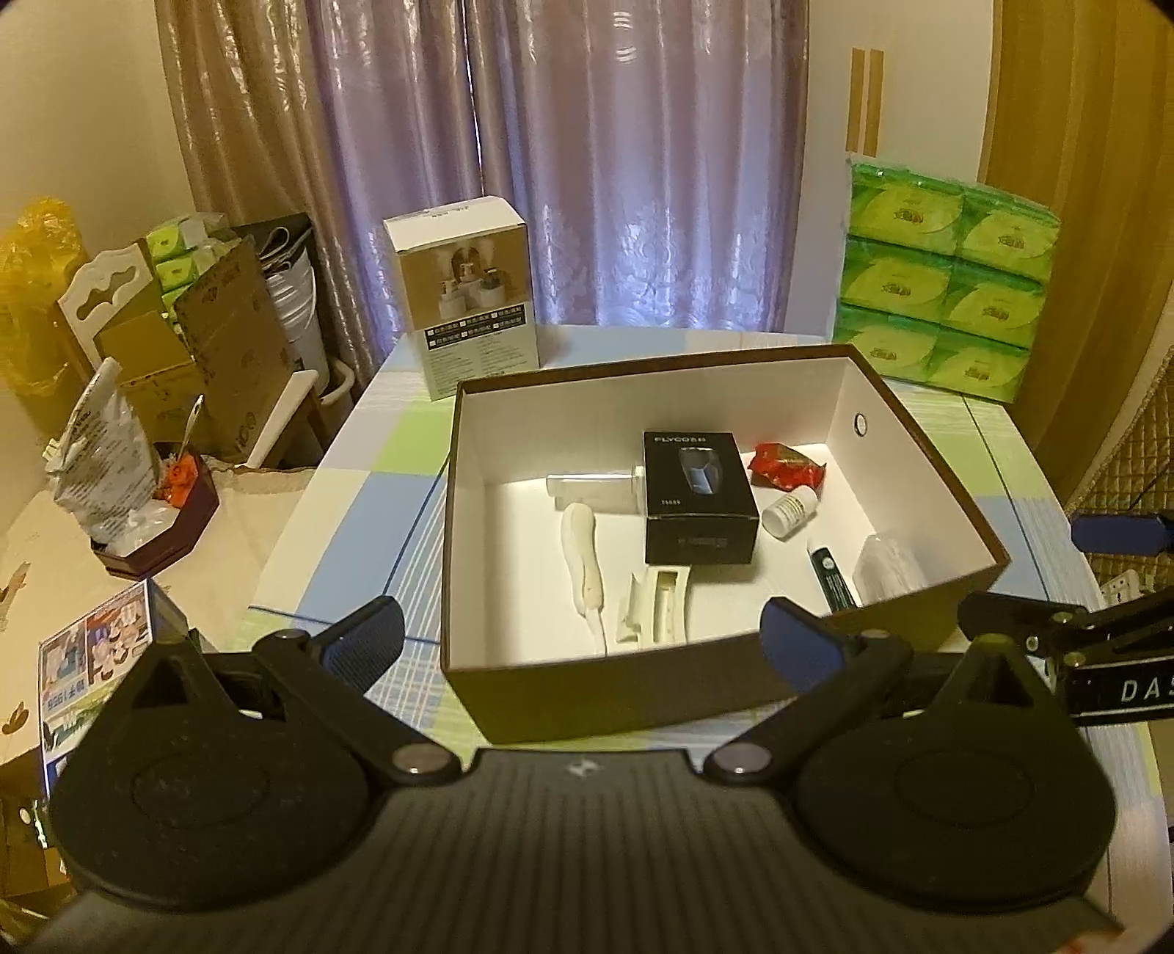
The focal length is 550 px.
Robot gripper fingers open to 4 centimetres: is the black FLYCO carton @ 703,511 too wide to fit between them?
[A] Yes
[B] No
Answer:
[A]
As the image shows it, is the white box @ 462,260 left or right of the black FLYCO carton @ 703,511?
[A] left
[B] right
Answer:
[A]
From the camera's view, compared with the white box @ 462,260, is the small white bottle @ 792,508 right or left?
[A] left
[B] right
Answer:
[B]
To bring the white box @ 462,260 over to the black FLYCO carton @ 703,511, does the robot need to move it down or up in the image?
[A] down
[B] up
Answer:
[A]
